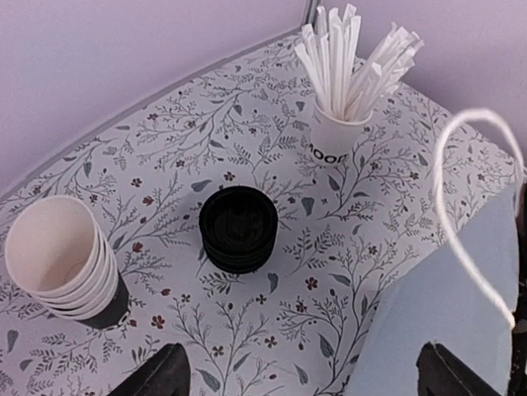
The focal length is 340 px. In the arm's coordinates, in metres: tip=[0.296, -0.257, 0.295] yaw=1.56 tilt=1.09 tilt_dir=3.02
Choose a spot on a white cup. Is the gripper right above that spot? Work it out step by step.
White cup: pixel (332, 136)
Where the gripper would land: (251, 394)
Error right in the picture ≈ 0.087 m
Error up in the picture ≈ 0.335 m
Picture right, in the arm's axes = (cos(yaw), sin(yaw)) = (cos(1.56), sin(1.56)) = (0.011, 1.000)
Picture up, in the arm's axes = (-sin(yaw), cos(yaw)) = (-1.000, 0.011)
Move = error right × picture right + error up × picture up = 0.087 × (0.011, 1.000) + 0.335 × (-1.000, 0.011) = (-0.334, 0.091) m
Target = tip + move = (0.296, -0.257) + (-0.334, 0.091) = (-0.038, -0.166) m
Length of the move = √((-0.334)² + 0.091²) = 0.346 m
Lined up (within 0.02 m)? 0.346 ≥ 0.02, so no
